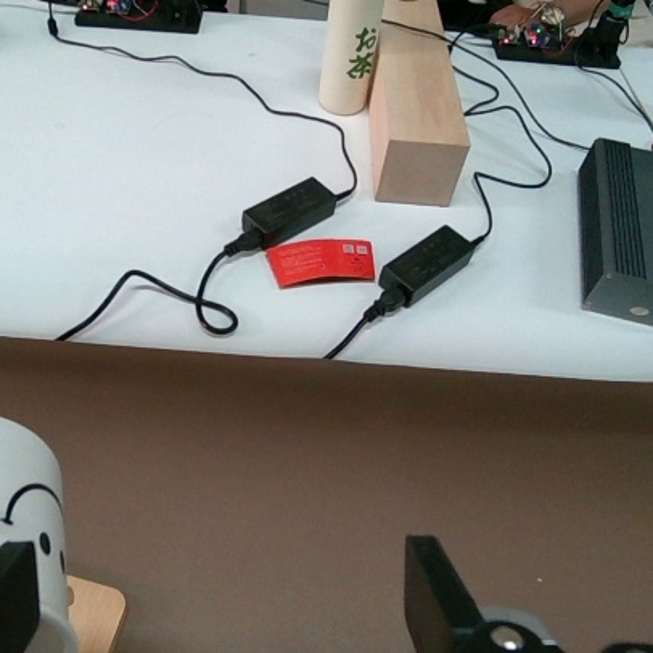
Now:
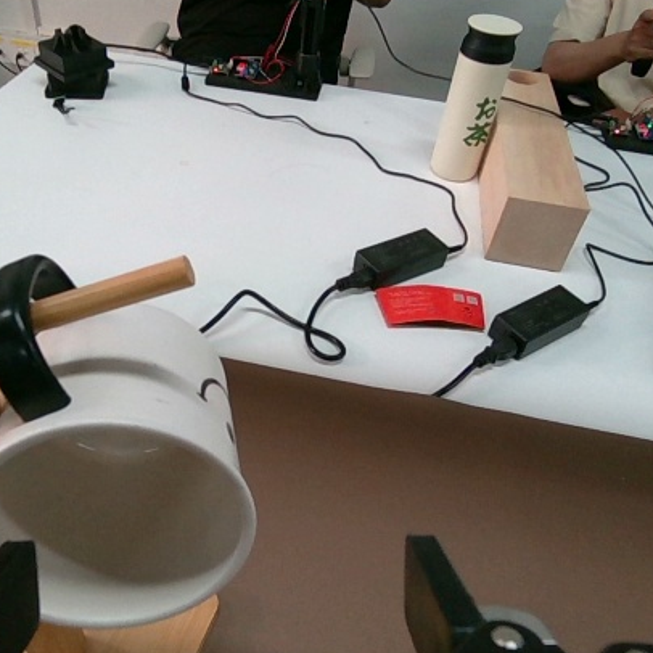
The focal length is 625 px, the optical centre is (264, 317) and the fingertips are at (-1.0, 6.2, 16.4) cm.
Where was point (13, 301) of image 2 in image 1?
out of view
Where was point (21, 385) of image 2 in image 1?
out of view
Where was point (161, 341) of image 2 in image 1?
out of view
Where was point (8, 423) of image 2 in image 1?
out of view
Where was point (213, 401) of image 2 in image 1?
[22, 518]
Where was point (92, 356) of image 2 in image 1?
out of view
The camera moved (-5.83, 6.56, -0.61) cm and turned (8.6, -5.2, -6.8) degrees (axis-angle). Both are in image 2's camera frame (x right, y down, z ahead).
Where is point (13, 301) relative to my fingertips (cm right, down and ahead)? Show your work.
Match in image 1: out of view, so can't triangulate
Depth ~ 18.8 cm
Right of the camera = (x - centre x) * depth / focal length = (13 - 264) * 18.8 / 625 = -7.6 cm
Down from the camera = (y - centre y) * depth / focal length = (301 - 317) * 18.8 / 625 = -0.5 cm
From the fingertips = (right, down, depth) - fingertips = (-7.6, -0.5, 18.8) - (-1.0, 6.2, 16.4) = (-6.6, -6.7, 2.4) cm
Is that point where the fingertips would close? no
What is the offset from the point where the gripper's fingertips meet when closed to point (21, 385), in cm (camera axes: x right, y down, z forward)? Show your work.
Match in image 1: out of view, so can't triangulate
Depth ~ 18.5 cm
Right of the camera = (x - centre x) * depth / focal length = (21 - 264) * 18.5 / 625 = -7.2 cm
Down from the camera = (y - centre y) * depth / focal length = (385 - 317) * 18.5 / 625 = 2.0 cm
From the fingertips = (right, down, depth) - fingertips = (-7.2, 2.0, 18.5) - (-1.0, 6.2, 16.4) = (-6.2, -4.2, 2.1) cm
Is that point where the fingertips would close? no
